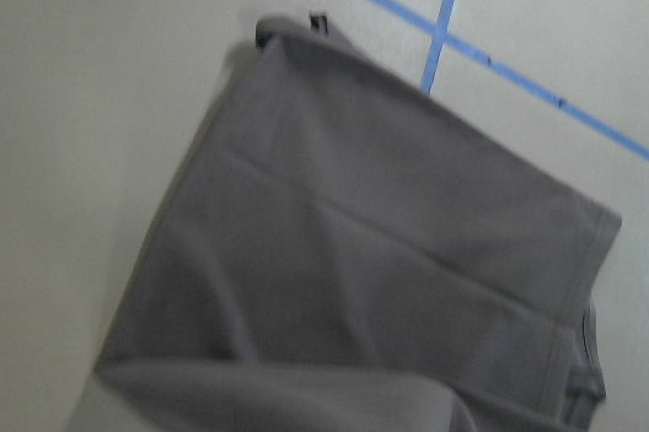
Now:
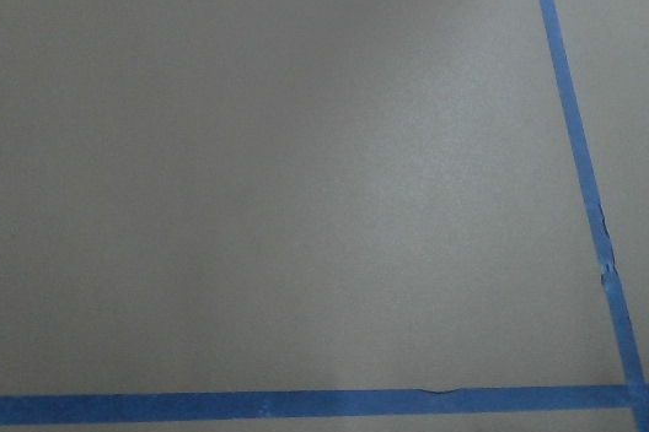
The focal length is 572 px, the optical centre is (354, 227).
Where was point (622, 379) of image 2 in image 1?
[435, 24]
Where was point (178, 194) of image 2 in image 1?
out of view
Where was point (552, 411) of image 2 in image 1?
[389, 15]
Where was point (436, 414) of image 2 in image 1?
out of view
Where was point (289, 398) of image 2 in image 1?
out of view
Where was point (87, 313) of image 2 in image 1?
out of view
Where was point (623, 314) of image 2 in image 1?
out of view
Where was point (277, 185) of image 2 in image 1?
out of view
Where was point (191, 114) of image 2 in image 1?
out of view
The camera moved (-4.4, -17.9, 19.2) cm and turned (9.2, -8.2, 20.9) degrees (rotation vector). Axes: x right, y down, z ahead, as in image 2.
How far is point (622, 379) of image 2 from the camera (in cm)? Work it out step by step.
In image 1: (435, 24)
Lens distortion: small
Corrected for the turn = (435, 24) rotated by (-9.2, 8.2, -20.9) degrees = (453, 88)
Shift in y = 88 - 379 = -291 px
Pixels from centre = 88 - 227 = -139 px
Depth = (focal length * move down - pixels from centre * move ahead) / shift = (572 * (-17.9) - (-139) * 19.2) / (-291) = (-10238.8 - (-2668.8)) / (-291) = -7570 / (-291) = 26.0 cm
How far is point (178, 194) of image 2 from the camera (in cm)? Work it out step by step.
In image 1: out of view, so can't triangulate
Depth ~ 24.7 cm
